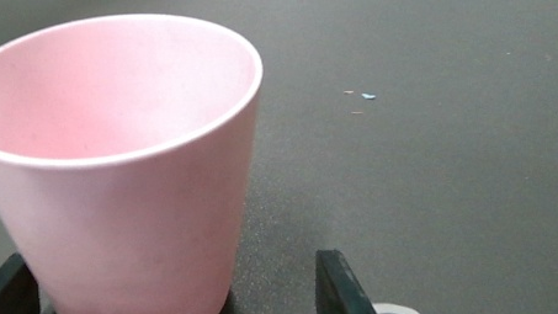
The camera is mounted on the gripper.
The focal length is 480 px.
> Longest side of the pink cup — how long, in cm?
9.7 cm
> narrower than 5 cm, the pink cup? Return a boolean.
false
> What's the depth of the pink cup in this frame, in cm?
15.6 cm
